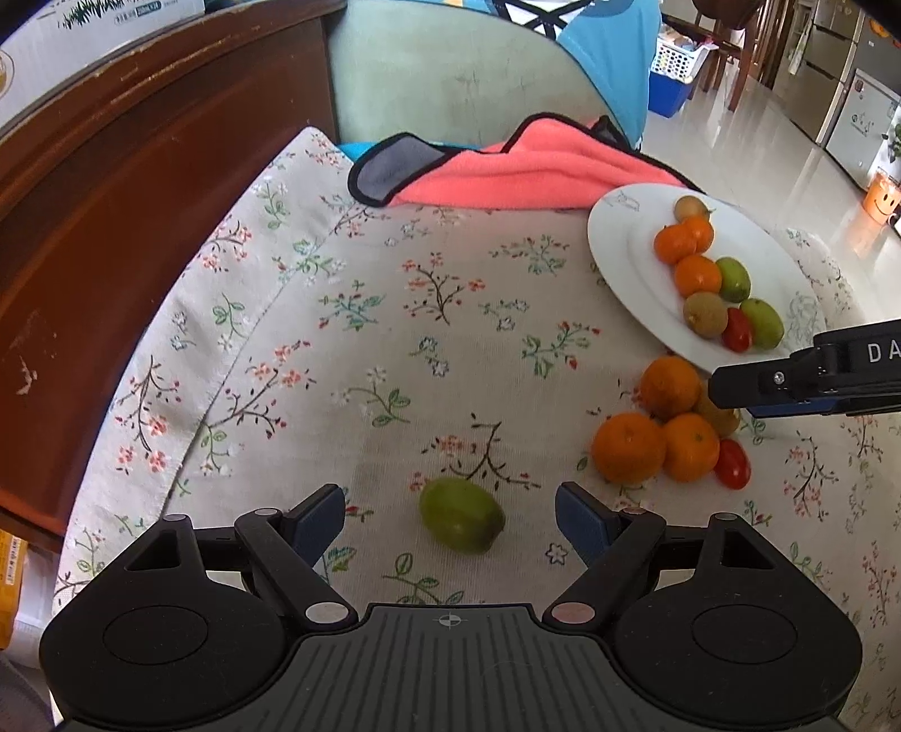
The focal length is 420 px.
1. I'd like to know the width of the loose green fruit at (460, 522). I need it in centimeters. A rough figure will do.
3
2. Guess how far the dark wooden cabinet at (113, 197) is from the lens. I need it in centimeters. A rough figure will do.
15
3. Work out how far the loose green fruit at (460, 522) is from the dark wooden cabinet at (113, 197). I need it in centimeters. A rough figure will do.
23
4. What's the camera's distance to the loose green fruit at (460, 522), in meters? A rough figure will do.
0.15
